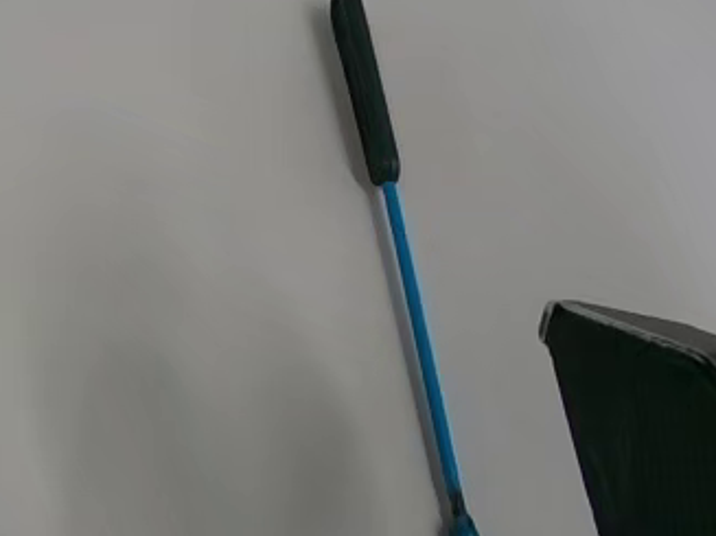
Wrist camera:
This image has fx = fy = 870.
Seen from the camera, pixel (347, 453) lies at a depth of 0.149 meters.
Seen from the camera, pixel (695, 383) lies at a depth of 0.075 meters.
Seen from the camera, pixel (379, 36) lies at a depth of 0.191 meters.
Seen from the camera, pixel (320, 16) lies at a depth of 0.192 meters.
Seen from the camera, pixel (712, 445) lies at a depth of 0.073 meters.
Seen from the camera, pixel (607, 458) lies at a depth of 0.090 meters.
